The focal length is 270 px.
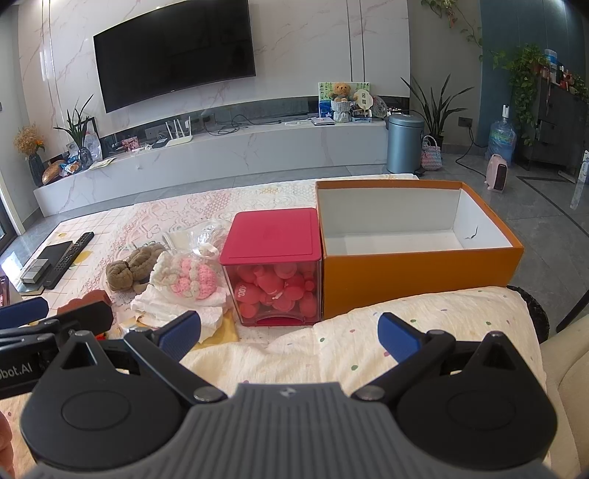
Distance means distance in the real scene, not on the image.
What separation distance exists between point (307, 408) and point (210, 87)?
82.82 inches

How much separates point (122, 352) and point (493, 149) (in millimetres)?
2727

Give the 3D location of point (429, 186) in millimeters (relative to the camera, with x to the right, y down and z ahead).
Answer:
(252, -114, 452)

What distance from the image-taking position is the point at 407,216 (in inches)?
19.28

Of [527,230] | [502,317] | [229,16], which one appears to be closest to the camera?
[502,317]

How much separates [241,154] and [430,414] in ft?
6.225

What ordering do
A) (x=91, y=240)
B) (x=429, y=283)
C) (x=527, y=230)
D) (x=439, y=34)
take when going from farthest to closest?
(x=439, y=34) > (x=527, y=230) > (x=91, y=240) > (x=429, y=283)

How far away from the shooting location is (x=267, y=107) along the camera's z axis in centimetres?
183.3

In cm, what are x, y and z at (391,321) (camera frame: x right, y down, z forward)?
(4.4, 3.2, 11.2)

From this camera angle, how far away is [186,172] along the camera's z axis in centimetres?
181.4

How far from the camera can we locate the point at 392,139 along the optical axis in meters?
1.635

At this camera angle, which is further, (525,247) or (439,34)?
(439,34)

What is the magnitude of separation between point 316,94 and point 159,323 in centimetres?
193.1

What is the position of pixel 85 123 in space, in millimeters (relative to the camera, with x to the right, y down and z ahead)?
(-1673, -1013, 1602)

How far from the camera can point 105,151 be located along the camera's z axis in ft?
6.121

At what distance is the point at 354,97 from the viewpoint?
5.708 feet

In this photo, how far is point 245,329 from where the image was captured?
370mm

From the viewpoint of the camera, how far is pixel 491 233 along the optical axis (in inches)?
14.22

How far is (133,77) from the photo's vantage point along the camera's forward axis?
1461 mm

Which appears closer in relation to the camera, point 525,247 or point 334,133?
point 525,247

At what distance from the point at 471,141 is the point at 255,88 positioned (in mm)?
1924

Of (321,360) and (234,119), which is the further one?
(234,119)

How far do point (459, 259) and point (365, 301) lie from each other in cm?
13.2
